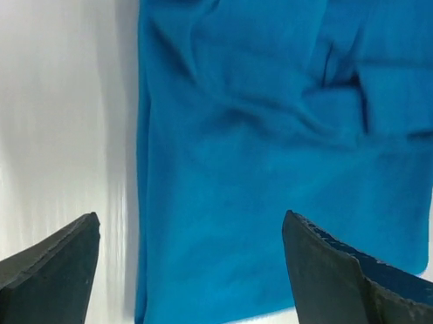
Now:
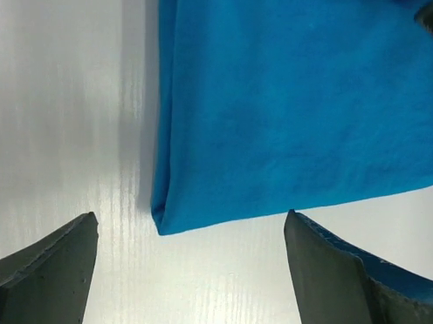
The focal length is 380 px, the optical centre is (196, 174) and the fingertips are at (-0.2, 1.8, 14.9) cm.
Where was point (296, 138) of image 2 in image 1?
[259, 256]
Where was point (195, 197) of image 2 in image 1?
[169, 310]
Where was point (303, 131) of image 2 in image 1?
[265, 250]
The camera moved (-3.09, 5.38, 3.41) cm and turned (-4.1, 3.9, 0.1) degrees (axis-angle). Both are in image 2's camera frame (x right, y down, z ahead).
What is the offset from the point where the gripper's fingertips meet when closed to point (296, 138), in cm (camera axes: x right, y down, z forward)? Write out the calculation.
In image 1: (259, 256)
Lens distortion: small
Without the rotation = (259, 256) rotated by (4.1, -3.9, -0.1) degrees = (232, 227)
Disparity in y = 227 - 138 = 89 px
Pixels from centre = 227 - 174 = 53 px
Depth = (focal length * move down - pixels from centre * move ahead) / disparity = (380 * 5.38 - 53 * 3.41) / 89 = (2044.4 - 180.73) / 89 = 1863.67 / 89 = 20.9 cm
Right of the camera = (x - centre x) * depth / focal length = (296 - 196) * 20.9 / 380 = 5.5 cm
Down from the camera = (y - centre y) * depth / focal length = (138 - 174) * 20.9 / 380 = -2.0 cm
Offset = (right, down, depth) - fingertips = (5.5, -2.0, 20.9) - (-0.2, 1.8, 14.9) = (5.7, -3.8, 6.0) cm
Between the fingers? no
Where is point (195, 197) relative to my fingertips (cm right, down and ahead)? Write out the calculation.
In image 1: (169, 310)
Lens distortion: small
Without the rotation = (169, 310) rotated by (4.1, -3.9, -0.1) degrees = (144, 281)
Disparity in y = 281 - 197 = 84 px
Pixels from centre = 281 - 174 = 107 px
Depth = (focal length * move down - pixels from centre * move ahead) / disparity = (380 * 5.38 - 107 * 3.41) / 84 = (2044.4 - 364.87) / 84 = 1679.53 / 84 = 20.0 cm
Right of the camera = (x - centre x) * depth / focal length = (195 - 196) * 20.0 / 380 = -0.1 cm
Down from the camera = (y - centre y) * depth / focal length = (197 - 174) * 20.0 / 380 = 1.2 cm
Offset = (right, down, depth) - fingertips = (-0.1, 1.2, 20.0) - (-0.2, 1.8, 14.9) = (0.1, -0.6, 5.1) cm
Between the fingers? no
